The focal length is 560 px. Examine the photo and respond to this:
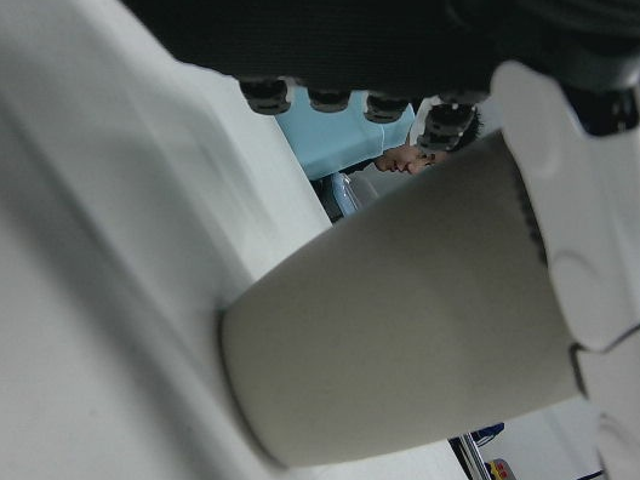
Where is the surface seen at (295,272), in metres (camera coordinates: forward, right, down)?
(0.151, -0.007, 0.009)

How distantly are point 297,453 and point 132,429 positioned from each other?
0.059 m

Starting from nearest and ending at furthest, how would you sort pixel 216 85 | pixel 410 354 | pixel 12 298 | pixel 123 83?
pixel 12 298, pixel 410 354, pixel 123 83, pixel 216 85

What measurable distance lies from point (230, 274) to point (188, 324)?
5.1cm

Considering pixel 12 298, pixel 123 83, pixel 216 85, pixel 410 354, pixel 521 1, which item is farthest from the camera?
pixel 216 85

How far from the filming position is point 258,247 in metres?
0.252

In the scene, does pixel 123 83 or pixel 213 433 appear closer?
pixel 213 433

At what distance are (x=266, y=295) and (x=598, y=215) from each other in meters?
0.098

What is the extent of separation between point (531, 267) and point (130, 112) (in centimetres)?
13.0

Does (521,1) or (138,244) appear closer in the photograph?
(521,1)

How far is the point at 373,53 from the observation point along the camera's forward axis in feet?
0.279

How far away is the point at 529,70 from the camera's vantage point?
74 millimetres

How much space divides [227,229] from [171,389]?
0.101m

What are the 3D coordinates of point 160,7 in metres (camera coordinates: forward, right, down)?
(0.080, -0.023, -0.033)

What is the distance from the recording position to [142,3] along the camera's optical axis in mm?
79

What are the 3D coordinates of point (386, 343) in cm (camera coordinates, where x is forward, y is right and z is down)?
(13.0, 1.5, 2.4)

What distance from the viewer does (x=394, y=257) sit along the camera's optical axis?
129 mm

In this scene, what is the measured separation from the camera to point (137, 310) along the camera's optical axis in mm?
128

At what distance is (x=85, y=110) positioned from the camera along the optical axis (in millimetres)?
149

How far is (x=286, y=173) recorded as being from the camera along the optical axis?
42.9 centimetres

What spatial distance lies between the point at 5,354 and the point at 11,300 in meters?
0.010

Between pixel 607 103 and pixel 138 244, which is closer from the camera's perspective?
pixel 607 103

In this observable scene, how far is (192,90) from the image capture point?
0.266 m
